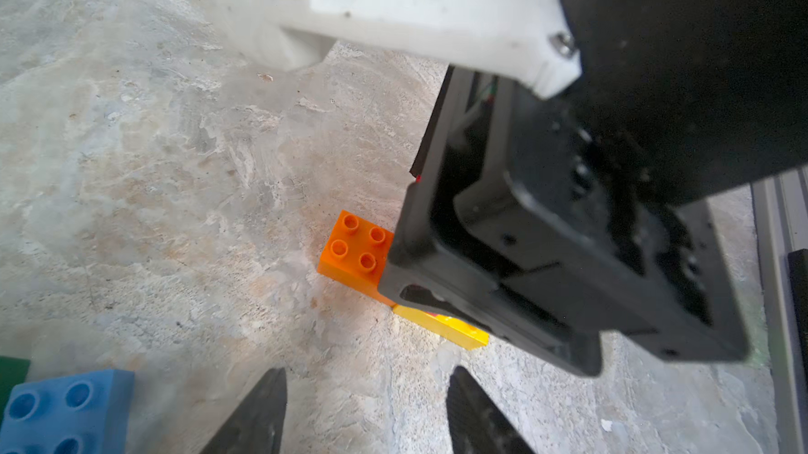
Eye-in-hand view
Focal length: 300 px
Is the blue brick located at (66, 417) within 5 cm of the gripper's line of approach? (yes/no)
Answer: No.
if the hand moves 5.9 cm straight ahead, does it still fall short of the orange brick located at (360, 241)
(yes/no)
Answer: Yes.
